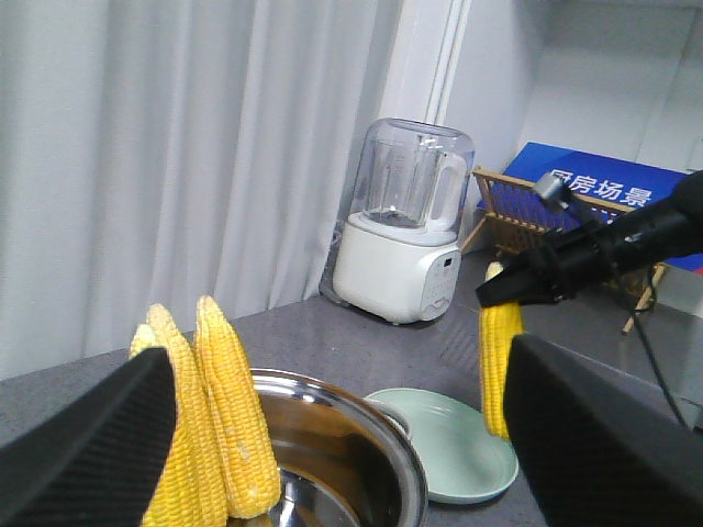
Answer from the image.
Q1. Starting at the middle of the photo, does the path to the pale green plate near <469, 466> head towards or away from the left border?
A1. away from

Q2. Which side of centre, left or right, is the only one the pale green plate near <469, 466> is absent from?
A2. left

